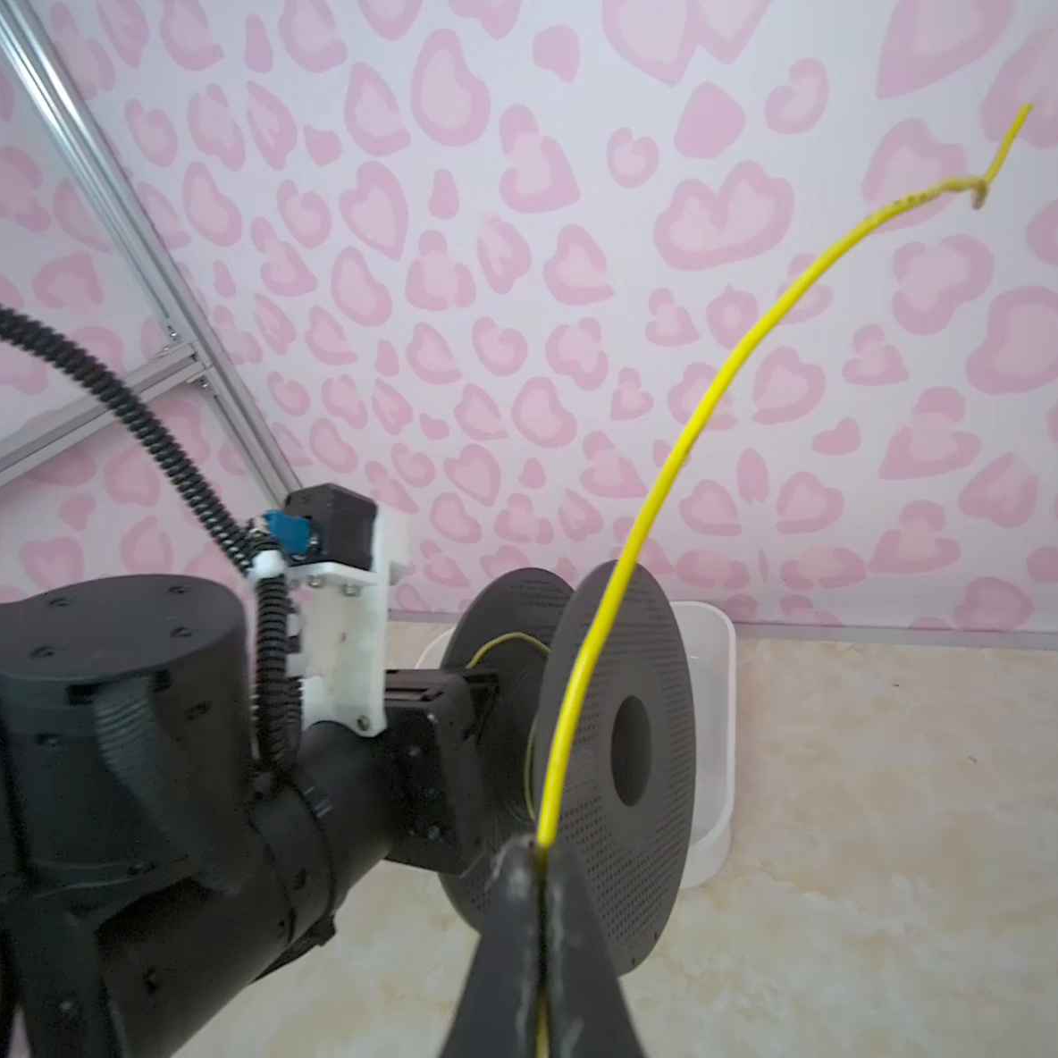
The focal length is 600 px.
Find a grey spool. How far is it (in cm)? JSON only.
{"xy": [627, 801], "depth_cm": 33.0}
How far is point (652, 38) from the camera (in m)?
0.417
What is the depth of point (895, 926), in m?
0.392
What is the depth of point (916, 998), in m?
0.361
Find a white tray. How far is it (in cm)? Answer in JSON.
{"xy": [705, 627], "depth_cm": 57.8}
